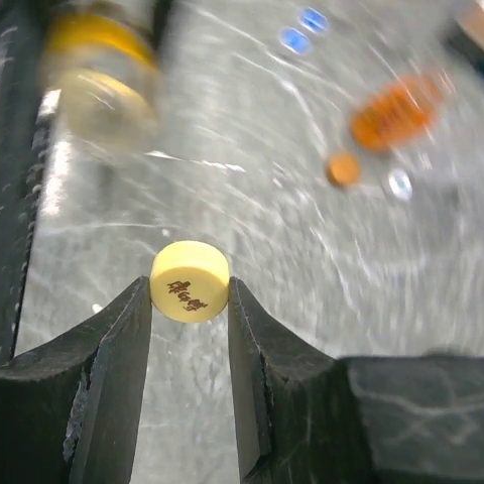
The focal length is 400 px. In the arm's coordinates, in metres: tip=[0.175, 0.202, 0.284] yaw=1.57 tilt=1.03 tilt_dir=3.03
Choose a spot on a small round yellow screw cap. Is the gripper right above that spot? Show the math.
Small round yellow screw cap: at (190, 272)
Spot straight below the gripper: (188, 289)
Error right in the image ≈ -0.002 m
Error up in the image ≈ 0.005 m
Image right, in the arm's axes = (cos(yaw), sin(yaw)) = (cos(1.57), sin(1.57)) = (0.001, 1.000)
Image up, in the arm's axes = (-sin(yaw), cos(yaw)) = (-1.000, 0.001)
Move = error right × image right + error up × image up = -0.002 × (0.001, 1.000) + 0.005 × (-1.000, 0.001) = (-0.005, -0.002) m
New position = tip + move = (0.175, 0.202) + (-0.005, -0.002) = (0.170, 0.200) m
Length of the move = √((-0.005)² + (-0.002)²) = 0.005 m
Lined up (within 0.02 m)? 0.005 < 0.02, so yes
